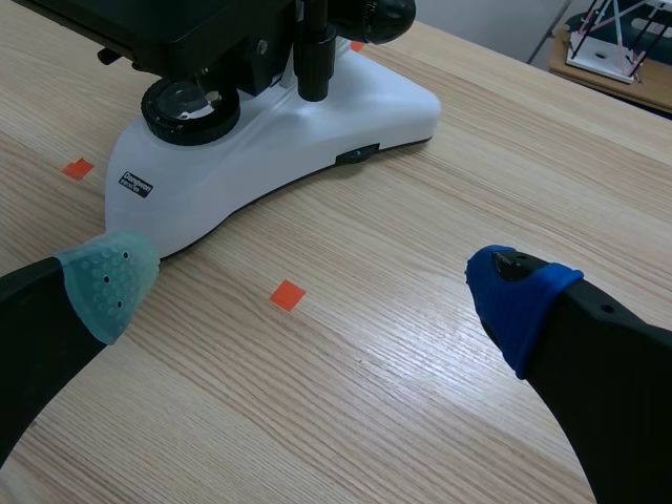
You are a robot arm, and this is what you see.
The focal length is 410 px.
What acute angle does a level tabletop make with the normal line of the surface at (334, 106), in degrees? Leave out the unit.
71
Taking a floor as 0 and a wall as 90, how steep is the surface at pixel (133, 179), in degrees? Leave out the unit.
22
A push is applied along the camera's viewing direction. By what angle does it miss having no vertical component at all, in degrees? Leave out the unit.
60
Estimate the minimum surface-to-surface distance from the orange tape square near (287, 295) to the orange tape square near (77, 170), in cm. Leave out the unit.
19.8
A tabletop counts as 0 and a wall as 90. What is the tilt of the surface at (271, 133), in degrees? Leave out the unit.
39
